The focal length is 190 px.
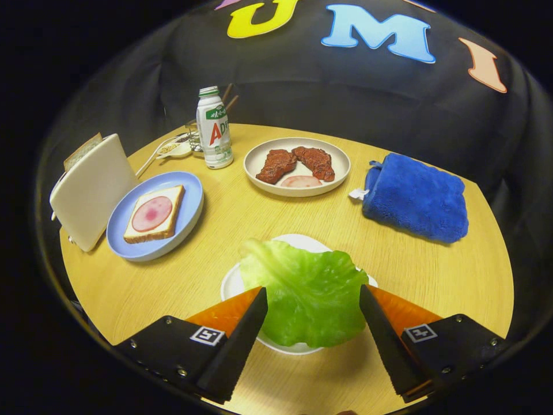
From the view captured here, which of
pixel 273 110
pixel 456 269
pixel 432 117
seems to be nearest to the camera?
pixel 456 269

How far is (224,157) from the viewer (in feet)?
1.269

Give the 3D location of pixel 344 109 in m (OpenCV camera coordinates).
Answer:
(0.190, -0.352, 0.483)

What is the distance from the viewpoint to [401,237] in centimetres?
23.1

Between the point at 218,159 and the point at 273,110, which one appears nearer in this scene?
the point at 218,159

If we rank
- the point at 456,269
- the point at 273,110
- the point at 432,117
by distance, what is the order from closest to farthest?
the point at 456,269 → the point at 432,117 → the point at 273,110

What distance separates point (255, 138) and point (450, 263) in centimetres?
59.2

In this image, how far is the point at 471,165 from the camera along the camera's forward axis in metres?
0.357

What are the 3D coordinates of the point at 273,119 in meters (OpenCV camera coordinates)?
(-0.024, -0.359, 0.606)

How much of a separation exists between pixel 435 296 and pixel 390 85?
1.992ft

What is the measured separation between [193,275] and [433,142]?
2.300 ft

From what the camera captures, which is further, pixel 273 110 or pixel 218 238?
pixel 273 110

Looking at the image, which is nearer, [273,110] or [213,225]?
[213,225]

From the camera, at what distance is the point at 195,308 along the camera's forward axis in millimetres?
184

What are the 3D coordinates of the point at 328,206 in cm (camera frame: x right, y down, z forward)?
(8.0, -0.3, 28.8)

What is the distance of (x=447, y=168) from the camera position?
0.417 metres

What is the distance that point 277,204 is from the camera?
0.296m

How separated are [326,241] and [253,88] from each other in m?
0.659

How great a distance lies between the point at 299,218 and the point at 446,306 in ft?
0.862

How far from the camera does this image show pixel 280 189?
0.285 m

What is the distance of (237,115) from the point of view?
659 millimetres

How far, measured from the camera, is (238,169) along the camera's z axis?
38.8cm

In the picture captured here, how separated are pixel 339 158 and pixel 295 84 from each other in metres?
0.381
